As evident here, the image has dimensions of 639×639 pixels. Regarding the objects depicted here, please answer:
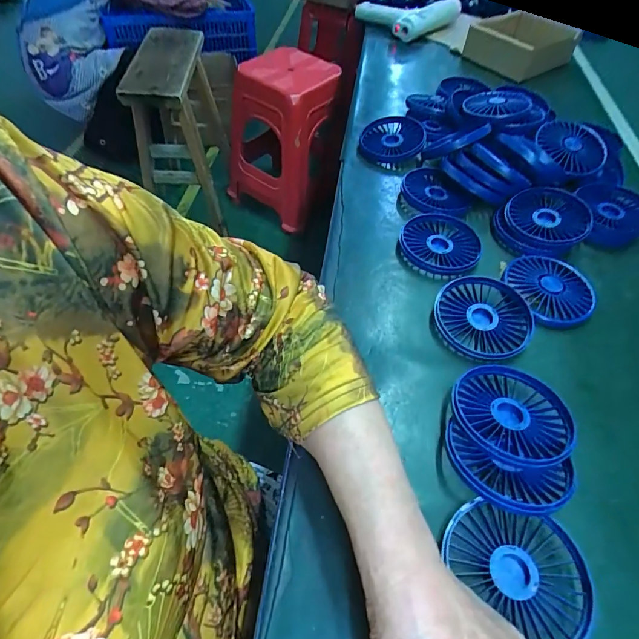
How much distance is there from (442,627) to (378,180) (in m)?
0.46

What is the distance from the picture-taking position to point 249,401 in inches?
42.24

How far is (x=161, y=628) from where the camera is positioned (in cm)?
19.4

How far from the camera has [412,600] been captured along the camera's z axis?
0.624 ft

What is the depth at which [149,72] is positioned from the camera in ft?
3.22

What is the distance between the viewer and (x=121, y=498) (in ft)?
0.61

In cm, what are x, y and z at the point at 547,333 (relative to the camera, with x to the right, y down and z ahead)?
(21.5, 1.3, 36.9)

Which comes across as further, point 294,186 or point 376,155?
point 294,186

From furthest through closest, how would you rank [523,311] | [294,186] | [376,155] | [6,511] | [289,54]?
[294,186] → [289,54] → [376,155] → [523,311] → [6,511]

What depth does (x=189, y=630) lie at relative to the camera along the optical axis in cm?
24.5

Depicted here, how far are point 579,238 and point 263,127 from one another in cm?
110.6

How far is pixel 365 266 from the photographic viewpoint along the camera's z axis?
1.390 ft

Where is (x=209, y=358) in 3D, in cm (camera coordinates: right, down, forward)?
(-7.6, 2.7, 26.9)

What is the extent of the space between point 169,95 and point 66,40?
1.780ft

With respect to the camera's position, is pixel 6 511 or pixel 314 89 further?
pixel 314 89

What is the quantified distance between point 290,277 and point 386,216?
0.750 ft

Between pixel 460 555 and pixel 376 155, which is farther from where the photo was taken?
pixel 376 155

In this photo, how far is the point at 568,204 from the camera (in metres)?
0.46

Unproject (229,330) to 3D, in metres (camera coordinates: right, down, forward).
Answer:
(-0.059, 0.007, 0.259)

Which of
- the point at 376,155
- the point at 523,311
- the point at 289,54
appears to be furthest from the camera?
the point at 289,54

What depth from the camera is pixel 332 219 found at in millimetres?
488

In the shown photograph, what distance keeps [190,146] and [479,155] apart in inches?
31.76

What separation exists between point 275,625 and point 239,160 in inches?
48.62
